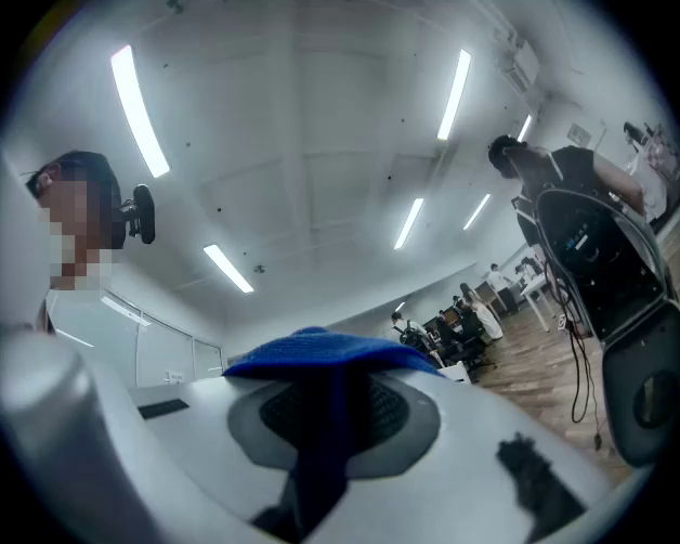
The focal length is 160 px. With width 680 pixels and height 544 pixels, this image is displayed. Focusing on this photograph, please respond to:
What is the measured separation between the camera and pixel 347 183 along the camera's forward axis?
280.3cm

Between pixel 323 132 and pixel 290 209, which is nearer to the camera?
pixel 323 132

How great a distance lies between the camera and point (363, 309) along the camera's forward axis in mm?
3851

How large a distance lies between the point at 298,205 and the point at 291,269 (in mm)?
1725

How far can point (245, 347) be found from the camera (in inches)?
122.41

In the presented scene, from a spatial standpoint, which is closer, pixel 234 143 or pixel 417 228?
pixel 234 143

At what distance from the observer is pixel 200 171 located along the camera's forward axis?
170.5cm

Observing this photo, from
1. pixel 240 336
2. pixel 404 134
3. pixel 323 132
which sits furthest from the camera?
pixel 240 336

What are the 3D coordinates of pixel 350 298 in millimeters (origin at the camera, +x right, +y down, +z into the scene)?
(255, 658, 3988)

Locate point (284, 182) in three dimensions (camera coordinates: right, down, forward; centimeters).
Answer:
(-90.3, -145.8, 240.0)

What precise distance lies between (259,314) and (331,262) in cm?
226.9

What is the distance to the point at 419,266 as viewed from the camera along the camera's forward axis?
4.725 metres

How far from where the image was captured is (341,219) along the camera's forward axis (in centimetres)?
341.3

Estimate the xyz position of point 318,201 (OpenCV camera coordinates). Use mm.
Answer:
(-393, -1327, 2905)

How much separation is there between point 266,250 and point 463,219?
602.6 centimetres

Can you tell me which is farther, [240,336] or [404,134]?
[240,336]

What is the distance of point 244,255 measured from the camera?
3.147 metres

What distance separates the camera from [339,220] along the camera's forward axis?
3422 mm

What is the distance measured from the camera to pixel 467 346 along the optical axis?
7.419 feet

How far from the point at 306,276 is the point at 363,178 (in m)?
2.673

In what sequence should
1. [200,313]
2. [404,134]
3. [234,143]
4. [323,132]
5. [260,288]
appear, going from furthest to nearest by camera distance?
[260,288] → [200,313] → [404,134] → [323,132] → [234,143]

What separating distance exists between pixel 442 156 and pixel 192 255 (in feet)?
17.678

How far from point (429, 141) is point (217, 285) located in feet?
17.434
